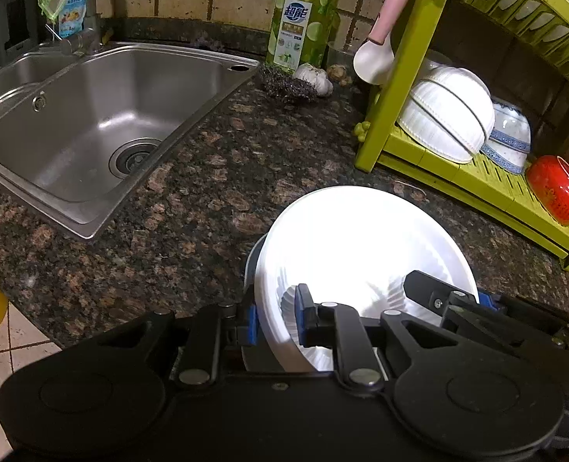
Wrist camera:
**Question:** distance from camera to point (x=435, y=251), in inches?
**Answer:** 6.5 in

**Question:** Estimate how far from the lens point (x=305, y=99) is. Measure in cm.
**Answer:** 37.5 cm

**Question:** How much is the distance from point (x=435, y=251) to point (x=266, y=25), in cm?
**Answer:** 53.3 cm

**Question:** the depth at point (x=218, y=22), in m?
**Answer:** 0.477 m

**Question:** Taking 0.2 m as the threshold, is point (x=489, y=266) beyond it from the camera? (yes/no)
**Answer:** yes

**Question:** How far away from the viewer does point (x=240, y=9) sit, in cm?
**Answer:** 45.1 cm

